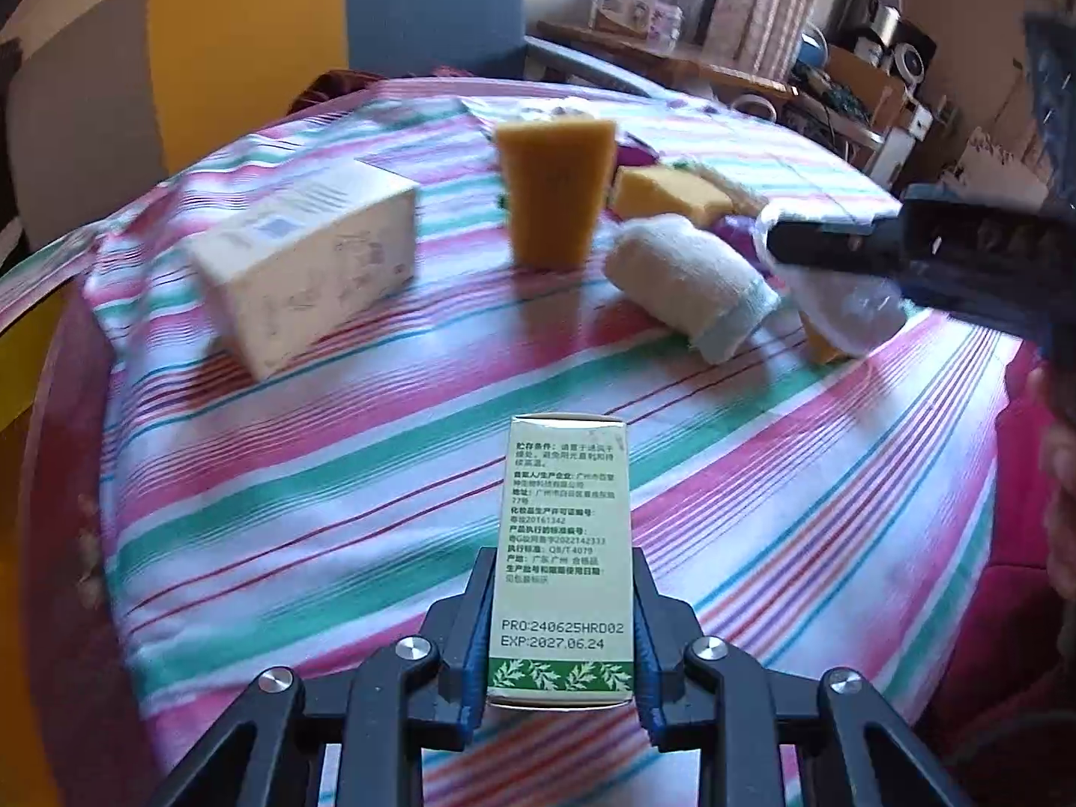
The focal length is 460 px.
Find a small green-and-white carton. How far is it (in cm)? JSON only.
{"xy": [564, 553], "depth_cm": 9.7}
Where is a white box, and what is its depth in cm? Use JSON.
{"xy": [308, 276], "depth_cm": 14.9}
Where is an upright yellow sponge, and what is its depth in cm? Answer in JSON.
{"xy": [555, 193], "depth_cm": 19.0}
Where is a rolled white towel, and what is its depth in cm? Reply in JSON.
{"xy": [682, 283], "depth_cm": 18.2}
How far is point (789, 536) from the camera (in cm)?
15.5
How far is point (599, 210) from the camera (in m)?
0.202
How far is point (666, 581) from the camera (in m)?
0.140
